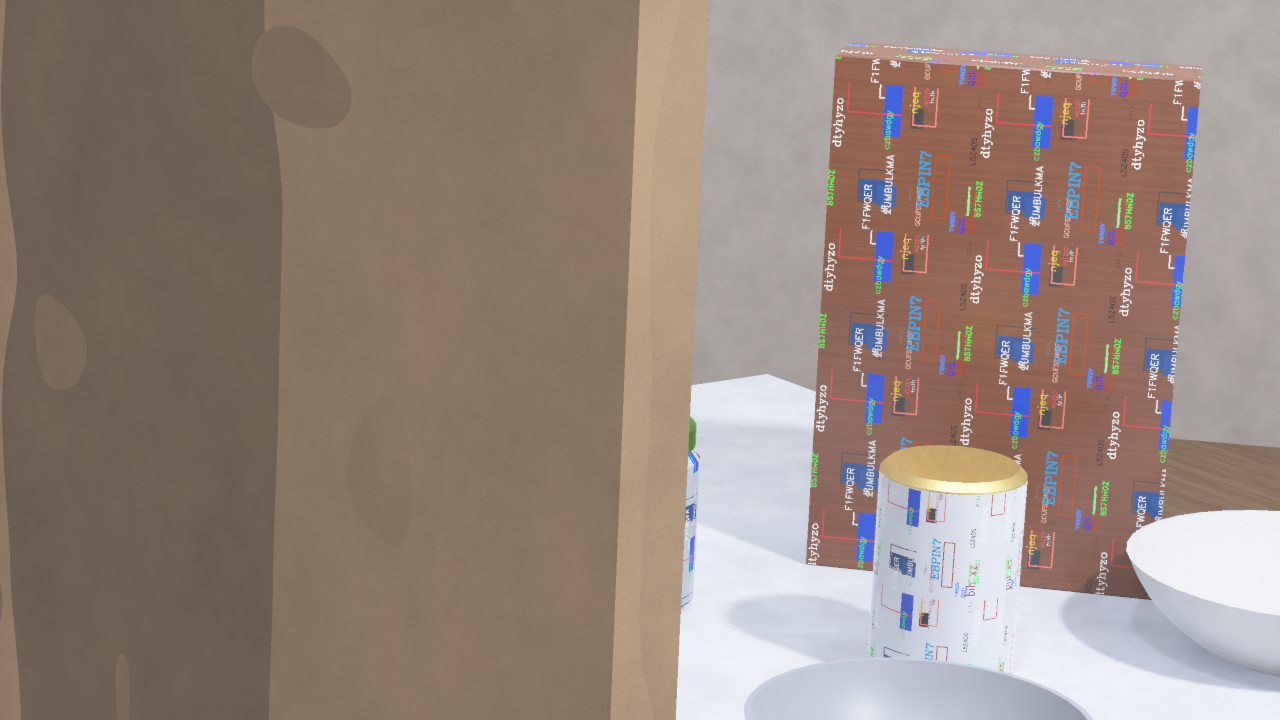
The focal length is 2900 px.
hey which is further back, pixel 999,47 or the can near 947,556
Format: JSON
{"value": "pixel 999,47"}
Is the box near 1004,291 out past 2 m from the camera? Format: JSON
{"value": false}
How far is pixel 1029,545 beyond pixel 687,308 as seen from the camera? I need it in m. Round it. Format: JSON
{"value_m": 0.9}
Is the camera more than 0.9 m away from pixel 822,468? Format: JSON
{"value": true}
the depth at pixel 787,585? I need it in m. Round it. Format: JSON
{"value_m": 1.6}
